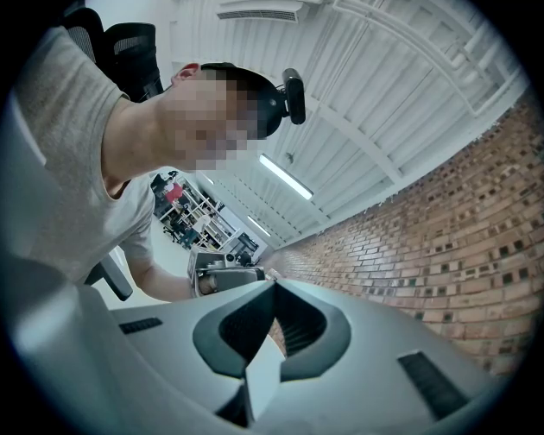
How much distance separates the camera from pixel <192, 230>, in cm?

380.7cm

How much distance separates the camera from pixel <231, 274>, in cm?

17.6cm

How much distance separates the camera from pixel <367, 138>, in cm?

117.5cm

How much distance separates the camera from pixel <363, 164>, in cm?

147.7cm

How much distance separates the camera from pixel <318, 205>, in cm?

265.0cm

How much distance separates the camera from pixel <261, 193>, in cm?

384.2cm

